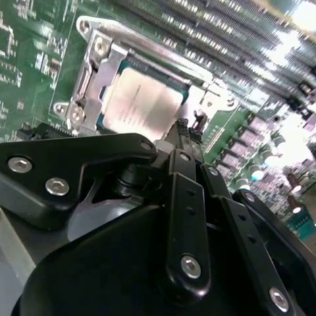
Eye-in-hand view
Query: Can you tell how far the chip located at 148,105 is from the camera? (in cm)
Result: From the viewpoint of this photo, the chip located at 148,105 is 15.7 cm away.
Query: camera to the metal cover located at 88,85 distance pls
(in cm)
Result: Looking through the camera, the metal cover located at 88,85 is about 15.6 cm away.
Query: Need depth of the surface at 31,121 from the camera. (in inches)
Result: From the lens, the surface at 31,121 is about 7.1 in away.
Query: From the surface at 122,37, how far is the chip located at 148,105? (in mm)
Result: A straight line from the surface at 122,37 to the chip located at 148,105 would be 39 mm long.
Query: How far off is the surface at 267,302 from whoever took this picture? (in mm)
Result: The camera sees the surface at 267,302 at a depth of 61 mm.
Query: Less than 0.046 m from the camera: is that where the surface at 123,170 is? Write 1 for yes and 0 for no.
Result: 0
